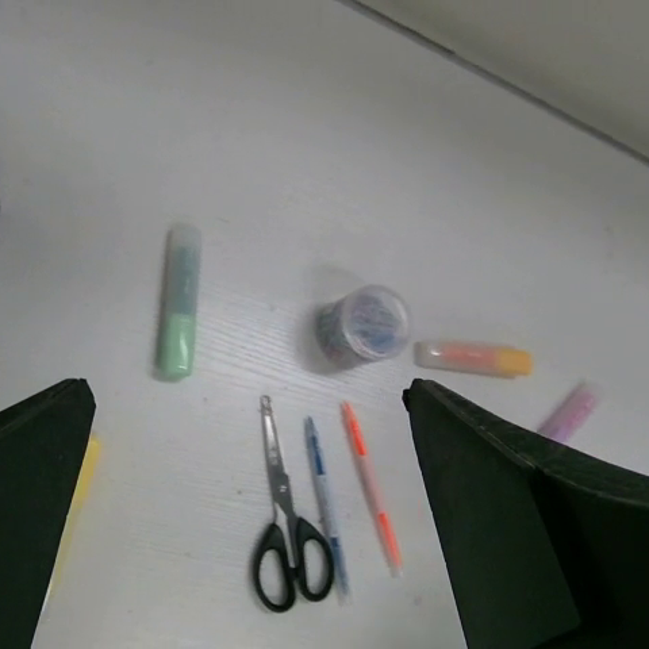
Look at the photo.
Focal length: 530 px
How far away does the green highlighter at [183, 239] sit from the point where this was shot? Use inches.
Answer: It's 16.2 in away.
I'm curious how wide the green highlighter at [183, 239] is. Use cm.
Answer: Roughly 2.4 cm.
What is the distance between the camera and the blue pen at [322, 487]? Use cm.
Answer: Roughly 41.6 cm.
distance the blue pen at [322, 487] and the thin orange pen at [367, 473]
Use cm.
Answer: Straight line: 4.1 cm.
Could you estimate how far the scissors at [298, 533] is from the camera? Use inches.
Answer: Approximately 15.8 in.
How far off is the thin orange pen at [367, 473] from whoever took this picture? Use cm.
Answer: It's 43.1 cm away.
